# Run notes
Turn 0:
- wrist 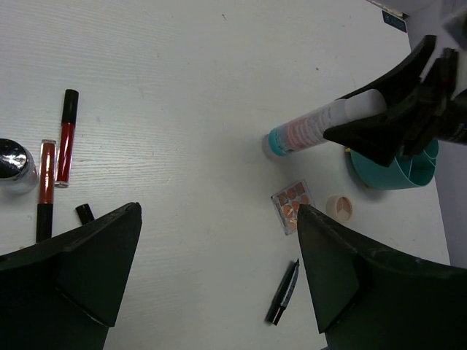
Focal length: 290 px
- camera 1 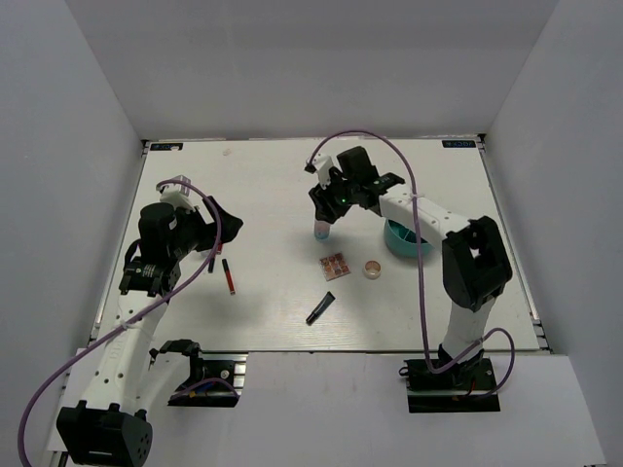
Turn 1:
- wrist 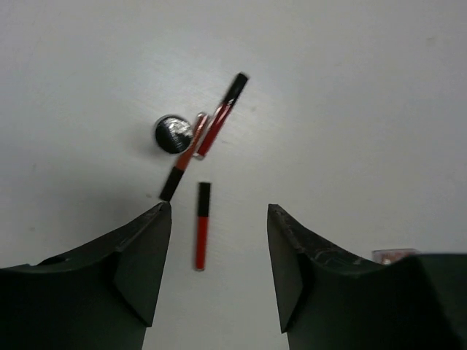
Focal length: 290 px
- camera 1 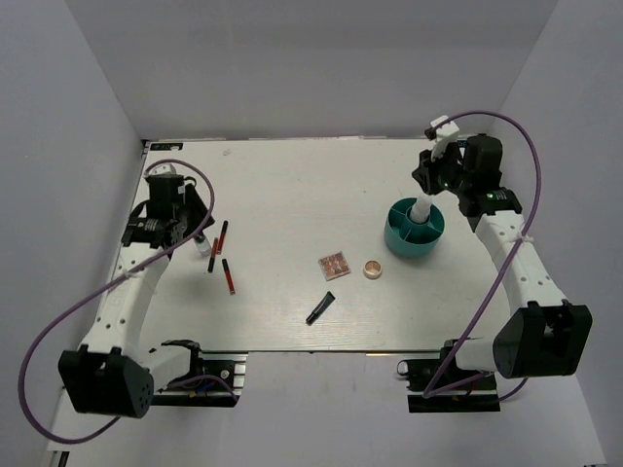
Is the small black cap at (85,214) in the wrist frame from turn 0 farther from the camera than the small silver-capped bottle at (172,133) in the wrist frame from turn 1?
Yes.
